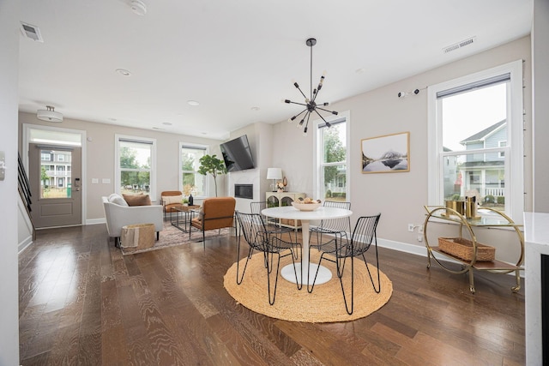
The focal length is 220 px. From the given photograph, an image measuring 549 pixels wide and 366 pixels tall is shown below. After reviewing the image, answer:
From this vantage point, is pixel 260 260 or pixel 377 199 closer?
pixel 260 260

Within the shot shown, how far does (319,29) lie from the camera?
2.27 metres

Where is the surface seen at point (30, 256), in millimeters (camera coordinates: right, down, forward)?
(-3537, 1069, 3123)

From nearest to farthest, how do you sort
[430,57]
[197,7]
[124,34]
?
[197,7], [124,34], [430,57]

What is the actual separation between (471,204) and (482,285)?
838mm

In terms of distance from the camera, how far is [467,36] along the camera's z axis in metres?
2.38

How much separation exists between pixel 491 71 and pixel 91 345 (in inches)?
184

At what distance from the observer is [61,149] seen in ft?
17.2

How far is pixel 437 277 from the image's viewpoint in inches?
95.8

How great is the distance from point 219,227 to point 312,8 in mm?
3374

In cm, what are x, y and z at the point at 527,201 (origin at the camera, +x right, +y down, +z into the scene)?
(276, 21, 236)

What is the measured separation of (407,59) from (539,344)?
3.11m

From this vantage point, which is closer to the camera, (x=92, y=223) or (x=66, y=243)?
(x=66, y=243)

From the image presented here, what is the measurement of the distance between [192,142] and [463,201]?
7.16 meters

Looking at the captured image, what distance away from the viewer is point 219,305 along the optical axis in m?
1.90

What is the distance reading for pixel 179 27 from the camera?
2.25 metres

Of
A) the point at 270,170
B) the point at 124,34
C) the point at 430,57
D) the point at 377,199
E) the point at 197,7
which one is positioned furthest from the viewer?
the point at 270,170

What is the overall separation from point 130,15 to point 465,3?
10.2 ft

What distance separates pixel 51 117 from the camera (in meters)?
4.45

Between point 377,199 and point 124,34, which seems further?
point 377,199

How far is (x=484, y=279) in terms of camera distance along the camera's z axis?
7.81ft

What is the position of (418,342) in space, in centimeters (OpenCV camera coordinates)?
(97, 108, 146)

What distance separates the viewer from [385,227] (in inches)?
140
